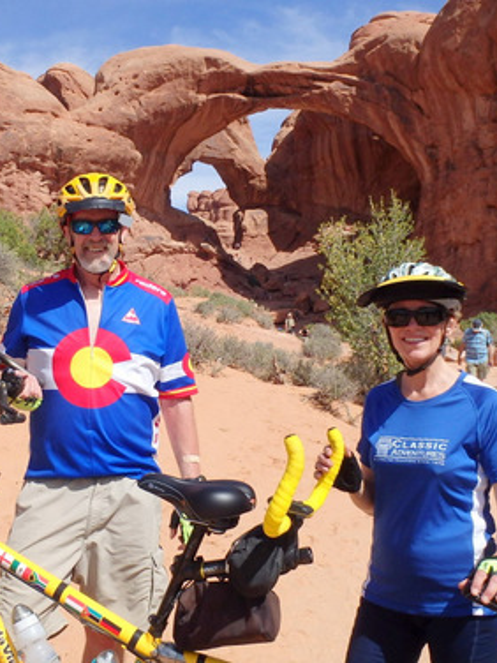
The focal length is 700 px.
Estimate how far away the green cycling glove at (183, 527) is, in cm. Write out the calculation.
Opposite edges: (181, 513), (181, 545)
True size ≈ 10.4 cm
Apparent size = 545 − 513 = 32 px
Depth = focal length × true size / apparent size = 700 × 10.4 / 32 = 227.5 cm
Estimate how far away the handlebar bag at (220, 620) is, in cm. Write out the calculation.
Opposite edges: (173, 617), (281, 617)
True size ≈ 29.2 cm
Apparent size = 281 − 173 = 108 px
Depth = focal length × true size / apparent size = 700 × 29.2 / 108 = 189.3 cm
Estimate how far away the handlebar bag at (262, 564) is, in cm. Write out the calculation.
Opposite edges: (257, 525), (257, 597)
True size ≈ 18.3 cm
Apparent size = 597 − 525 = 72 px
Depth = focal length × true size / apparent size = 700 × 18.3 / 72 = 177.9 cm
